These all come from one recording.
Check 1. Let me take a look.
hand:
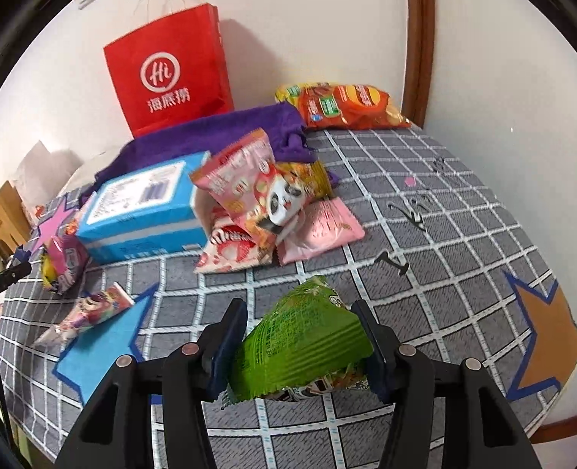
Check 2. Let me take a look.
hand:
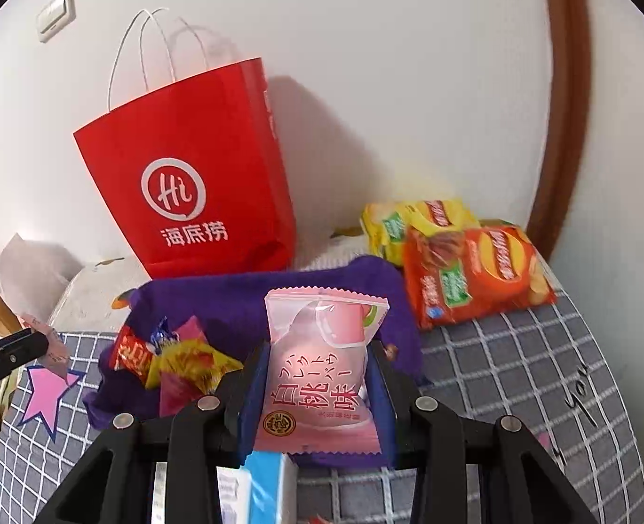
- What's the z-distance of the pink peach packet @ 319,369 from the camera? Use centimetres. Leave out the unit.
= 9.8
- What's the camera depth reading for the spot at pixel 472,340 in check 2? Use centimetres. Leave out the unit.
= 27.3
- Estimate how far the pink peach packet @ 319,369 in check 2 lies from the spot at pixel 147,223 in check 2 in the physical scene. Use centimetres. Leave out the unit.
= 32.7
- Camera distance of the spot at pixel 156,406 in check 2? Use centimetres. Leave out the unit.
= 24.6
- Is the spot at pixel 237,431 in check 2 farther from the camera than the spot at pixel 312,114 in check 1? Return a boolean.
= false
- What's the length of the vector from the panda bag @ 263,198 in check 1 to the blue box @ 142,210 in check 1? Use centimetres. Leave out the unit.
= 11.0
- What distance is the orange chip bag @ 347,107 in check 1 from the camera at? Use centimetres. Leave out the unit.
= 34.5
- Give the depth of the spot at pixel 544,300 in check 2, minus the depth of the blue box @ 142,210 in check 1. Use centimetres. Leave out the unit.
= 10.1
